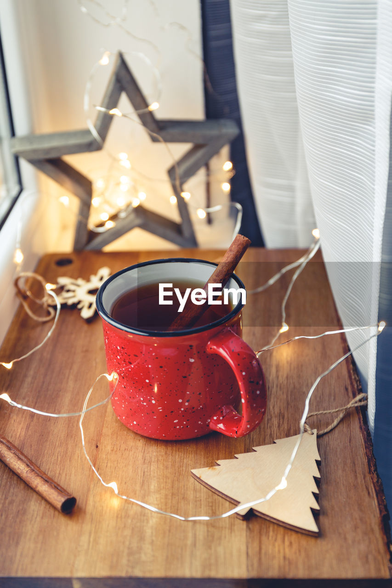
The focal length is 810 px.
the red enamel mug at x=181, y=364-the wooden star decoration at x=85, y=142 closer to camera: The red enamel mug.
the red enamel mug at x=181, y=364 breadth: 4in.
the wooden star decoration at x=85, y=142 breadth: 7in.
